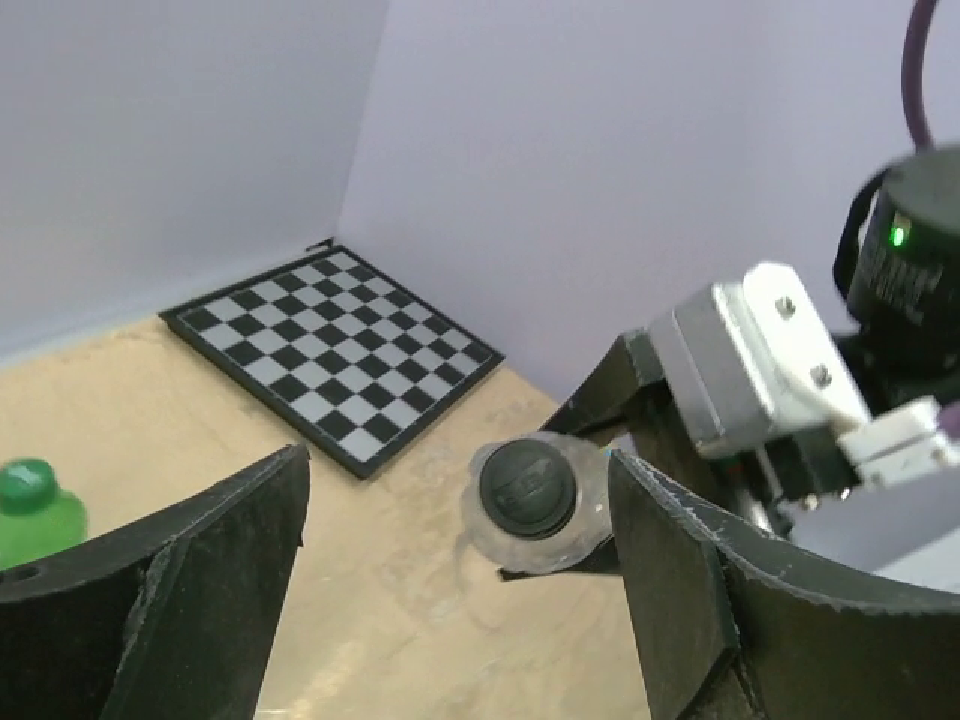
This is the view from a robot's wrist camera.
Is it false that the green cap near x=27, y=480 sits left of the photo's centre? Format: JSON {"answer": "no"}
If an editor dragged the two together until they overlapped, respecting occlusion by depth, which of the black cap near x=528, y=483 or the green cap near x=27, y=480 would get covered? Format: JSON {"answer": "the green cap"}
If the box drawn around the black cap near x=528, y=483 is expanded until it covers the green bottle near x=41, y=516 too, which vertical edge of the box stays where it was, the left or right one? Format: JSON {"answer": "right"}
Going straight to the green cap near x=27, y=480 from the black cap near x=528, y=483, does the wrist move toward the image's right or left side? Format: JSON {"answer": "left"}
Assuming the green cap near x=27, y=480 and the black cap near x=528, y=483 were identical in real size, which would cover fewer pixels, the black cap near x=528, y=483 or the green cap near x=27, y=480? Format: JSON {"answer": "the green cap"}
